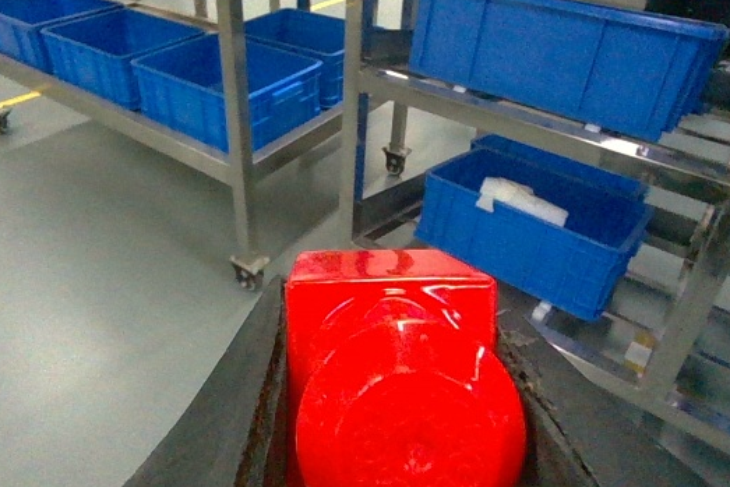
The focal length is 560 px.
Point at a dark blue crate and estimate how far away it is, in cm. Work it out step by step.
Pixel: (568, 265)
Opposite edges: (435, 169), (628, 262)
Size in the image = sqrt((628 - 435)**2 + (262 - 169)**2) = 214 px
Physical size ~ 43.9 cm
Distance = focal length * physical size / size in the image = 560 * 43.9 / 214 = 114.9 cm
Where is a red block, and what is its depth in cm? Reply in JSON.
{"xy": [405, 402], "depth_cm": 6.7}
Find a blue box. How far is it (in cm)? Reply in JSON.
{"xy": [286, 95], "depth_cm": 142.3}
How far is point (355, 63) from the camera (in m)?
1.077
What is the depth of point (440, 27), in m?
1.015
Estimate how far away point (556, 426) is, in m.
0.066
